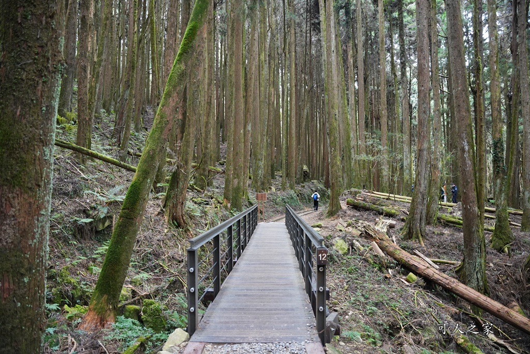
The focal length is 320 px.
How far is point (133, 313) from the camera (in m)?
4.48
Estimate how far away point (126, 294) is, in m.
4.80
